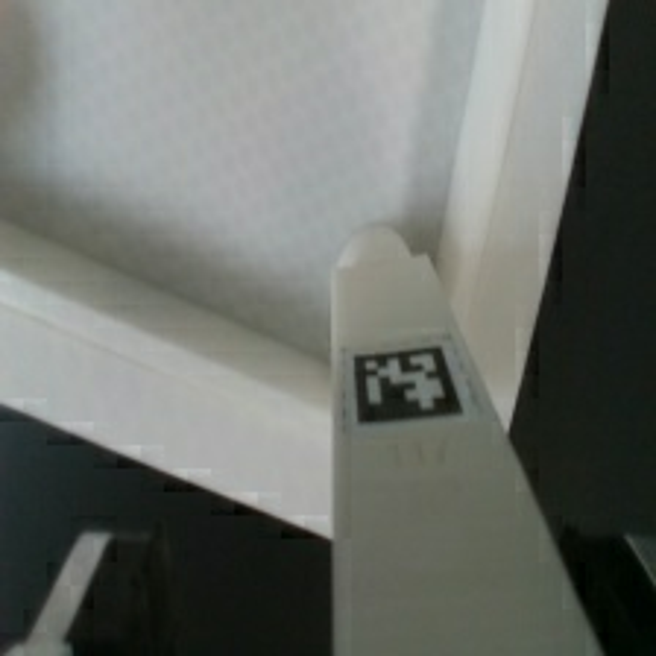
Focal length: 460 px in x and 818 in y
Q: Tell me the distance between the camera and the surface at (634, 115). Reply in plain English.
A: Roughly 0.167 m from the viewpoint.
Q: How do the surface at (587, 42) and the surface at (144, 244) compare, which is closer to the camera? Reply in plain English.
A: It looks like the surface at (587, 42) is nearer.
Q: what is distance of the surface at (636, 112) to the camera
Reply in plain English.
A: Somewhere near 0.167 m.
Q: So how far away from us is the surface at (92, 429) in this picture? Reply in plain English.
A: Its depth is about 0.158 m.
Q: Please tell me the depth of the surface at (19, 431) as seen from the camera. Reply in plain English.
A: It's roughly 0.190 m from the lens.
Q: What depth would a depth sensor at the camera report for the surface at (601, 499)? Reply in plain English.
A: Around 0.195 m.
